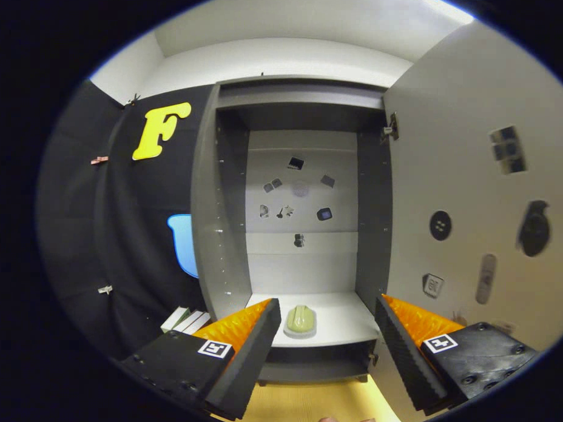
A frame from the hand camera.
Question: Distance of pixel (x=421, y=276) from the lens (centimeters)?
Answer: 25.6

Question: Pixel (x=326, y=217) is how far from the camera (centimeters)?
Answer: 63.9

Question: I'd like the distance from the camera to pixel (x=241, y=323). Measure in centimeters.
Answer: 10.8

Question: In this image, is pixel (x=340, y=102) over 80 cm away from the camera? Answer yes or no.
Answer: no

